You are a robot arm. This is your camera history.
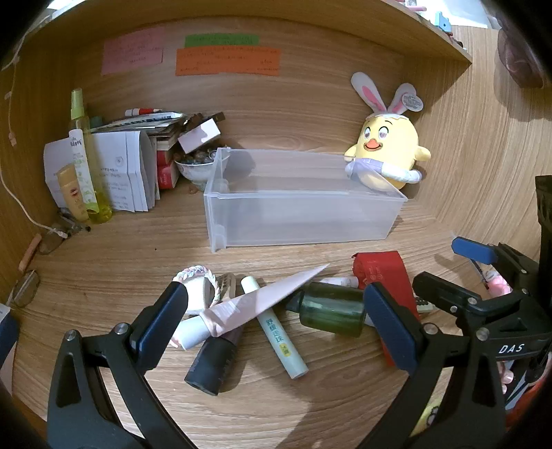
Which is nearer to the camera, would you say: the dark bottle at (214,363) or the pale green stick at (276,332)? dark bottle
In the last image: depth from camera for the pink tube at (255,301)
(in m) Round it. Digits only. 0.16
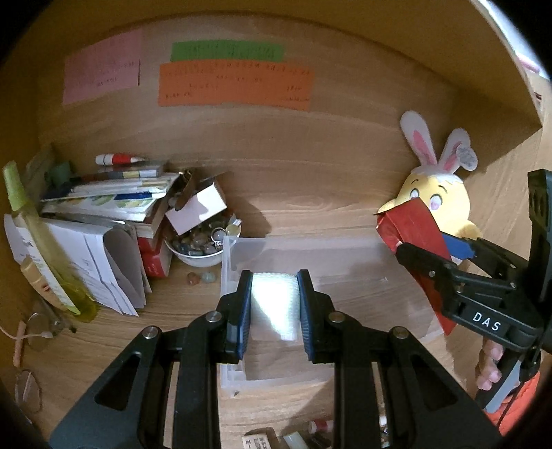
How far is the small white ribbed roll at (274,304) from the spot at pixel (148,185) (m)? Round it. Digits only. 0.19
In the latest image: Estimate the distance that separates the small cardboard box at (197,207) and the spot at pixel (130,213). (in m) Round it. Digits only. 0.09
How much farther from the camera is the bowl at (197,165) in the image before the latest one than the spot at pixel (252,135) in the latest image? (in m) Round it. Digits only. 0.06
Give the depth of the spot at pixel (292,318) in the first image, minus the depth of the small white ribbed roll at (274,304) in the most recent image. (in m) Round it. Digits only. 0.09
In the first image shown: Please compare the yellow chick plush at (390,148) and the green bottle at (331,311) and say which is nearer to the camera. green bottle
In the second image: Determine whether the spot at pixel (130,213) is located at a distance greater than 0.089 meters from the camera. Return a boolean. True
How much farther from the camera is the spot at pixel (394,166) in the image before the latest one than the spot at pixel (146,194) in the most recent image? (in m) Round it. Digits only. 0.16
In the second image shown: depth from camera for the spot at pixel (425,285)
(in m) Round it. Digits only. 0.13
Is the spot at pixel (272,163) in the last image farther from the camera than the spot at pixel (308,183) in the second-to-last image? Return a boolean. False
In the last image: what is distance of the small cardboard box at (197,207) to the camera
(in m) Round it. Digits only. 0.24
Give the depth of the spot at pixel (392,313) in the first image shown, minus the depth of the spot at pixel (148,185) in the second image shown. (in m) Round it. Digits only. -0.12
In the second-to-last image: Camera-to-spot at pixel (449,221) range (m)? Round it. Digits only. 0.33
